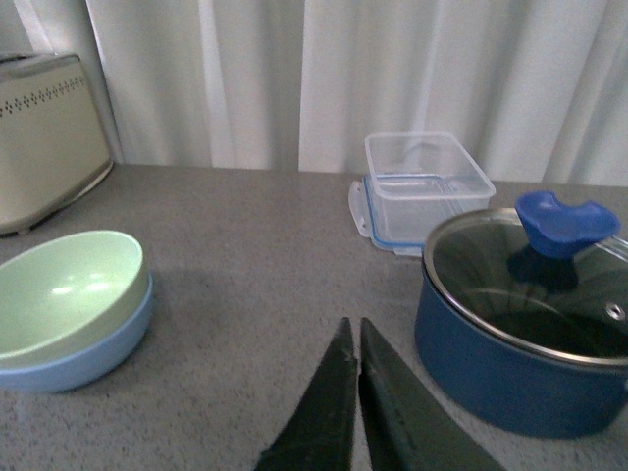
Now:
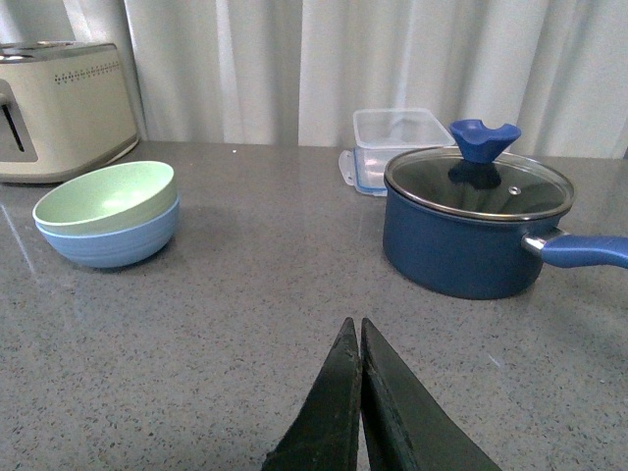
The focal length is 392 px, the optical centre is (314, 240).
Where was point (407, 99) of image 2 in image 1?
[427, 120]
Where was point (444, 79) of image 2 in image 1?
[470, 99]
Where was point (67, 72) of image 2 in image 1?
[17, 97]
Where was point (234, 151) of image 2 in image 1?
[223, 180]
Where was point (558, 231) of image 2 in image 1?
out of view
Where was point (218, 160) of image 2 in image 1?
[205, 193]
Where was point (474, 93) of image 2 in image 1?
[504, 115]
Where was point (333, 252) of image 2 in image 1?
hidden
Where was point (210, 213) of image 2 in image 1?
[195, 281]
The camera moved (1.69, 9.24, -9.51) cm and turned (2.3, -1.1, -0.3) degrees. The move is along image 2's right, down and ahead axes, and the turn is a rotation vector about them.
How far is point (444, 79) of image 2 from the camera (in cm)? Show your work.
In image 1: (470, 99)
Lens distortion: small
With the camera's turn undone = (470, 99) rotated by (-2.3, 1.1, 0.3) degrees = (477, 116)
Disparity in y = 116 - 79 = 37 px
Pixels from centre = 116 - 240 = -124 px
Depth = (focal length * move down - pixels from centre * move ahead) / disparity = (392 * 9.24 - (-124) * (-9.51)) / 37 = (3622.08 - 1179.24) / 37 = 2442.84 / 37 = 66.0 cm
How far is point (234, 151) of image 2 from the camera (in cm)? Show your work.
In image 1: (223, 180)
Lens distortion: small
With the camera's turn undone = (223, 180) rotated by (-2.3, 1.1, 0.3) degrees = (232, 196)
Disparity in y = 196 - 151 = 45 px
Pixels from centre = 196 - 240 = -44 px
Depth = (focal length * move down - pixels from centre * move ahead) / disparity = (392 * 9.24 - (-44) * (-9.51)) / 45 = (3622.08 - 418.44) / 45 = 3203.64 / 45 = 71.2 cm
